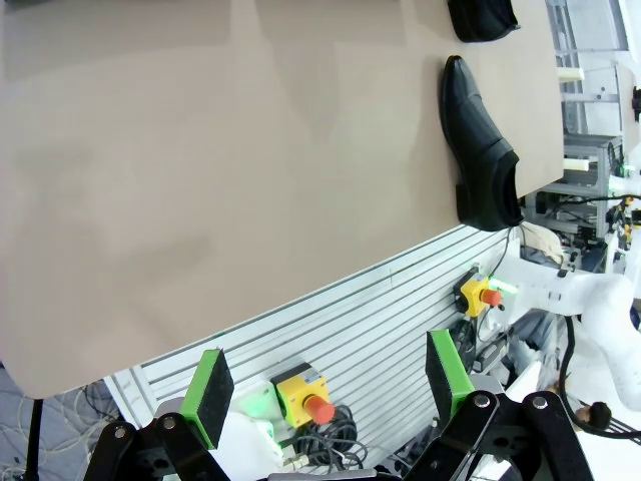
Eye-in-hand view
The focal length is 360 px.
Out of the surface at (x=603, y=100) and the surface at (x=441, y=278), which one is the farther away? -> The surface at (x=603, y=100)
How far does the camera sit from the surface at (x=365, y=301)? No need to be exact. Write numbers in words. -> Sixty-seven centimetres
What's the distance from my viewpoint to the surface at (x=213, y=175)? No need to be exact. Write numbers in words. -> Thirty-three centimetres
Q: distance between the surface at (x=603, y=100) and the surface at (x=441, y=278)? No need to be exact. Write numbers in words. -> Two hundred three centimetres
